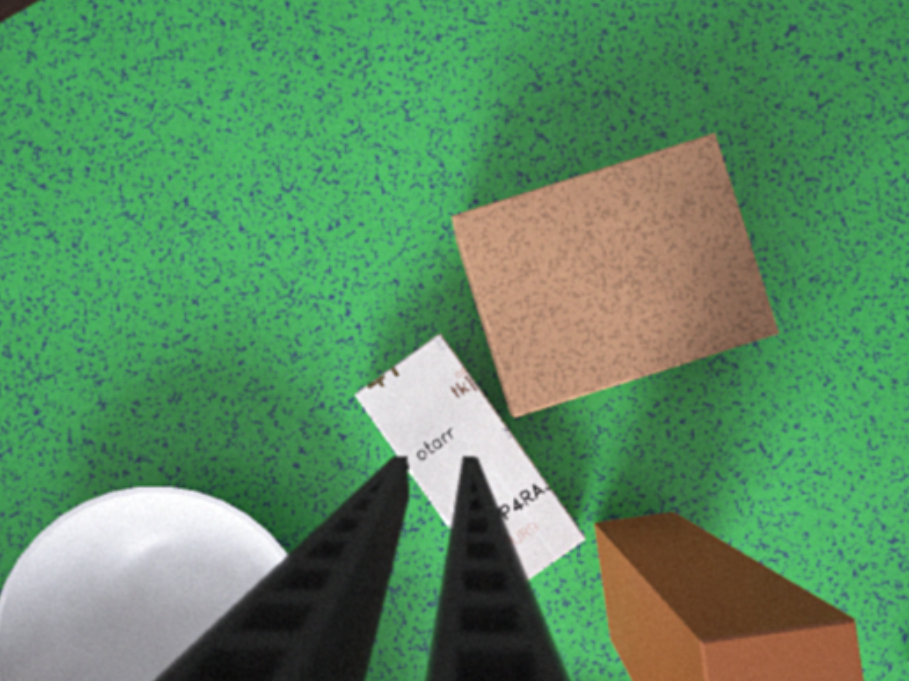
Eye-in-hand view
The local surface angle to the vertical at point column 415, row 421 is 90 degrees.
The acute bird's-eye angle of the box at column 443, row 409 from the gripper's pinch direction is 54 degrees.
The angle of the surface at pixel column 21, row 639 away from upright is 31 degrees.
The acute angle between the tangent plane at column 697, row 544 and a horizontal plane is 90 degrees.
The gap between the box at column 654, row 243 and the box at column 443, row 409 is 0.006 metres.
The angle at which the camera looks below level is 83 degrees.
